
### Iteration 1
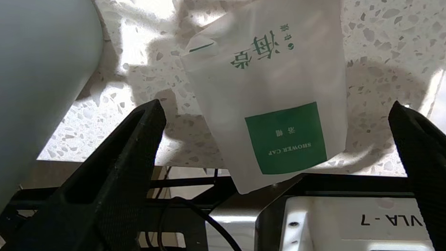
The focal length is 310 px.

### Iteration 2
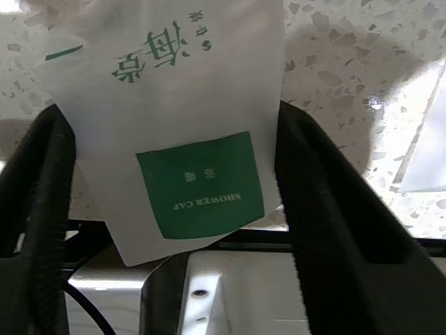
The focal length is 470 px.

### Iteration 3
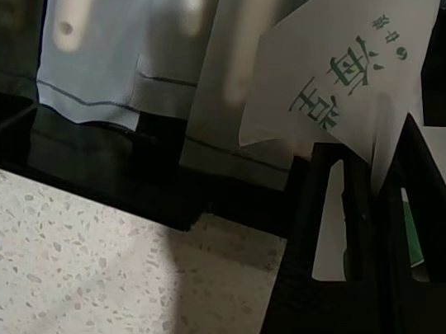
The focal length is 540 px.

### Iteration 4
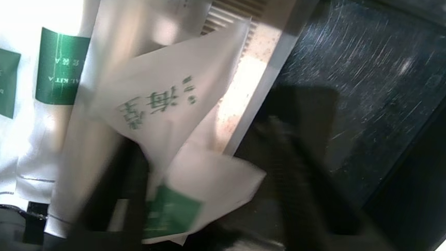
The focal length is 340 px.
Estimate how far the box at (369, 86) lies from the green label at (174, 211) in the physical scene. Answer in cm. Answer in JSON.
{"value_cm": 9.3}
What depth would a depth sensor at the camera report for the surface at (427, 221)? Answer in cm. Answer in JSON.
{"value_cm": 13.1}
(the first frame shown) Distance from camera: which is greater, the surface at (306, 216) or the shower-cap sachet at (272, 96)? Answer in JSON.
{"value": "surface at (306, 216)"}
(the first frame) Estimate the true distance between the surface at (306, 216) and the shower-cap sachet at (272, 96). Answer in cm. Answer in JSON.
{"value_cm": 22.0}
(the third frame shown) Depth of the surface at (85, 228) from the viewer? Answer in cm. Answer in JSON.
{"value_cm": 25.9}
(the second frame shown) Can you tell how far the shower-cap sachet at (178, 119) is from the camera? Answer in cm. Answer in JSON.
{"value_cm": 12.2}
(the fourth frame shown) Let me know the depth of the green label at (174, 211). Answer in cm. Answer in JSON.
{"value_cm": 14.1}
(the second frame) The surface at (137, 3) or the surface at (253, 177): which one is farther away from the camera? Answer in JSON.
{"value": "surface at (253, 177)"}
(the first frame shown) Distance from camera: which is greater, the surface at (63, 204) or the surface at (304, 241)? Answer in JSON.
{"value": "surface at (304, 241)"}
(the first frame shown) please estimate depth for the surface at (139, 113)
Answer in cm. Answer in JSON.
{"value_cm": 12.6}
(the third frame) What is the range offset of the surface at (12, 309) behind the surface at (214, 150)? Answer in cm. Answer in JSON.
{"value_cm": 7.9}
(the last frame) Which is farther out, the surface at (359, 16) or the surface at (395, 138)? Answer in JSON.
{"value": "surface at (395, 138)"}
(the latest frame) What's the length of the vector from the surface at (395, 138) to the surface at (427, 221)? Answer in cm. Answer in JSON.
{"value_cm": 3.5}
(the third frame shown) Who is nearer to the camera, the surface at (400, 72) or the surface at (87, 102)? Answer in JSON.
{"value": "surface at (400, 72)"}
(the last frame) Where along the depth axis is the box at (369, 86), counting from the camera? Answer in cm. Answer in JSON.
{"value_cm": 14.1}
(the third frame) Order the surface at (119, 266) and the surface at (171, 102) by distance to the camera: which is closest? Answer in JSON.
{"value": "surface at (171, 102)"}
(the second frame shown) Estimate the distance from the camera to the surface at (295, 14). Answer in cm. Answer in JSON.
{"value_cm": 12.2}
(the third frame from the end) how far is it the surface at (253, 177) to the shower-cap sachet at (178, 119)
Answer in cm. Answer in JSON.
{"value_cm": 2.7}
